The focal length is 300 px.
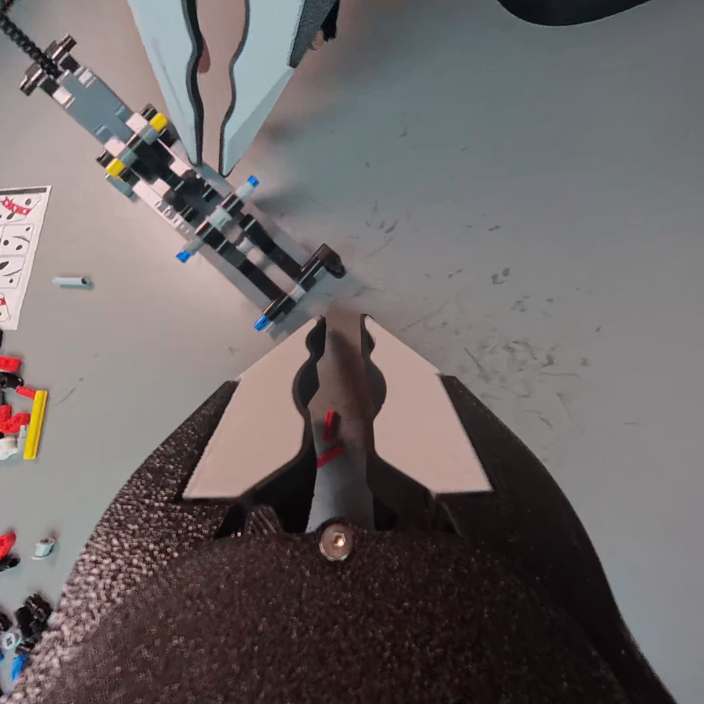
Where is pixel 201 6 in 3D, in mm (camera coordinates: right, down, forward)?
(-112, -258, 220)

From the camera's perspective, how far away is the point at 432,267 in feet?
0.51

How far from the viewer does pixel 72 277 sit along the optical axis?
195 mm

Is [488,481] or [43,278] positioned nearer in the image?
[488,481]

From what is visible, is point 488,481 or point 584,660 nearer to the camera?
point 584,660

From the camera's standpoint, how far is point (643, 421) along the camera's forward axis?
0.13m

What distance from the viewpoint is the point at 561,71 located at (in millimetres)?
162

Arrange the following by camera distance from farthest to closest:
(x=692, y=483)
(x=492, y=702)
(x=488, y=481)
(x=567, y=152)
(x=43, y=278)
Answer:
(x=43, y=278) → (x=567, y=152) → (x=692, y=483) → (x=488, y=481) → (x=492, y=702)

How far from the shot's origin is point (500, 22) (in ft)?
0.57

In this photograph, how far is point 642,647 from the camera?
11.3 cm

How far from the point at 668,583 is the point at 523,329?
0.11m

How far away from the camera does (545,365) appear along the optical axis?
137 mm

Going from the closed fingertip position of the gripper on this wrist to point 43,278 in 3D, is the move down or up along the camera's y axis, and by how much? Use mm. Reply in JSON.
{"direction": "up", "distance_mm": 35}

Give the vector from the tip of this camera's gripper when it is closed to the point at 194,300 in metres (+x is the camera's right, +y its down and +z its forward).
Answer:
(-0.094, -0.017, 0.024)

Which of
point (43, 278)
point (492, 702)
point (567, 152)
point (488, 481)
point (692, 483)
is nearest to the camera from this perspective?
point (492, 702)

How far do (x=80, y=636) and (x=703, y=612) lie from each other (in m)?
0.19

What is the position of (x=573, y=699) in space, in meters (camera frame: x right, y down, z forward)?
(0.028, 0.043, 0.037)

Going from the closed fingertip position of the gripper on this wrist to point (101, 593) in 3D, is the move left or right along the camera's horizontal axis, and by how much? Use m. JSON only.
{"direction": "left", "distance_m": 0.041}

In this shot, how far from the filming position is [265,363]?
0.336 ft

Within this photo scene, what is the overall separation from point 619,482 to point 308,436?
0.447ft

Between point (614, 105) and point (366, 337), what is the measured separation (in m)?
0.18

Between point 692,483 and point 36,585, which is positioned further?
point 36,585

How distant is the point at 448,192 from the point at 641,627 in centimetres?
20.8

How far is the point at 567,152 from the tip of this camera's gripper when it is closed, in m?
0.14

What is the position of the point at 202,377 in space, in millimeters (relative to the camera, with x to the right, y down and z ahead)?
(-84, 15, 167)

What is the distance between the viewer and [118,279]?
18.8 cm

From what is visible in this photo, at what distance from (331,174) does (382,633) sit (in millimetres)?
199
